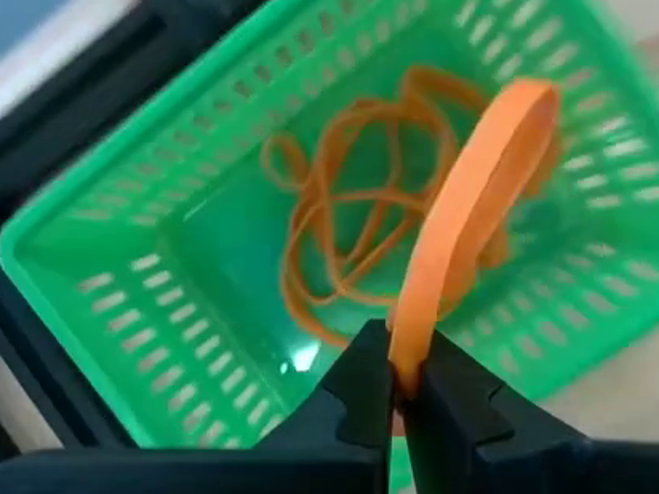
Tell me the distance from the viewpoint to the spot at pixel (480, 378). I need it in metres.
Depth: 0.075 m.
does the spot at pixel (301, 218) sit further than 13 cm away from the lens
yes
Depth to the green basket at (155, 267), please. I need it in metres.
Around 0.176 m.
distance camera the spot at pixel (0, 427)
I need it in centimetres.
20.4 cm.
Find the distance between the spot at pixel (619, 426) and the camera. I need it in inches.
That's 6.8 in.
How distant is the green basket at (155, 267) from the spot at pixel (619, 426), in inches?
It's about 6.6 in.
